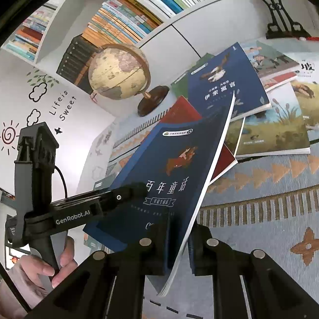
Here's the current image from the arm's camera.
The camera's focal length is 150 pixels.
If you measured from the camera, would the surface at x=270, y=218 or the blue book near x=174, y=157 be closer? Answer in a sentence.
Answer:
The surface at x=270, y=218 is closest.
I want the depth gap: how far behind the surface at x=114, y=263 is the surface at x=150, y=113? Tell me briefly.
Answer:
Just about 409 mm.
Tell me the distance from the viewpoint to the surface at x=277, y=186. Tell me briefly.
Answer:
Maybe 139 mm.
